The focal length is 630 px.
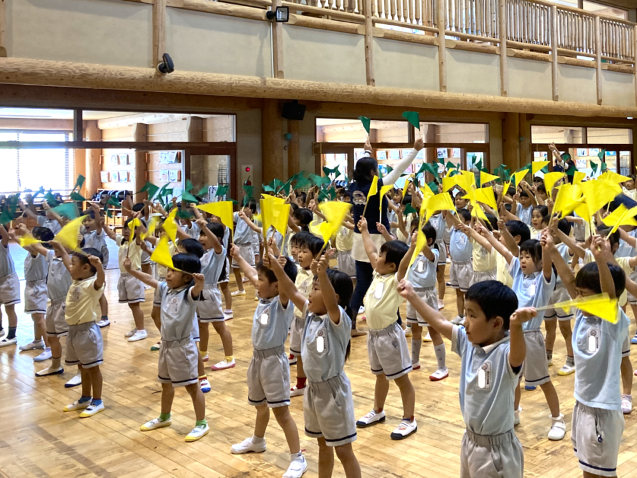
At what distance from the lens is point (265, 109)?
34.3ft

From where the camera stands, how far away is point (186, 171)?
33.7ft

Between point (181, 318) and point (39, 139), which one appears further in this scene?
point (39, 139)

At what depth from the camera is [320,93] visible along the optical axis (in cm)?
900

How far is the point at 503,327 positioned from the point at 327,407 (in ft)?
3.21

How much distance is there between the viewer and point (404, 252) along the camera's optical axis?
154 inches

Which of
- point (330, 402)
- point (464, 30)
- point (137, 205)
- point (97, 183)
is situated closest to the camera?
point (330, 402)

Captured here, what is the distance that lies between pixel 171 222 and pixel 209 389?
1.36 m

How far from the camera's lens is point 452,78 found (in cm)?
1070

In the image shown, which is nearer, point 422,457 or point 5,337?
point 422,457

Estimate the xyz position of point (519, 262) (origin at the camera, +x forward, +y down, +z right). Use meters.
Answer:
(3.88, 0.14, 1.24)

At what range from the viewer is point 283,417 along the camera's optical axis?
132 inches

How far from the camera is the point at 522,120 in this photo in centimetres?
1402

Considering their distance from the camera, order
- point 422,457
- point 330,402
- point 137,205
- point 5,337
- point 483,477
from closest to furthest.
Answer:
1. point 483,477
2. point 330,402
3. point 422,457
4. point 5,337
5. point 137,205

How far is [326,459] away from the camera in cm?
296

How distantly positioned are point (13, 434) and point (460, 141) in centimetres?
1114

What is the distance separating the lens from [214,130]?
1030cm

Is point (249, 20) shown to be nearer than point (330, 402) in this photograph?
No

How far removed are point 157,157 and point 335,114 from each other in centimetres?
321

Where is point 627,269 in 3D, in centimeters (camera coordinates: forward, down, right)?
(432, 21, 212)

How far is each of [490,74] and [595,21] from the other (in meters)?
3.38

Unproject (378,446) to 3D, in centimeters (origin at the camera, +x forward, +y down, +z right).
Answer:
(362, 119, 34)

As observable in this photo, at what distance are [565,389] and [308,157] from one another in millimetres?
7269
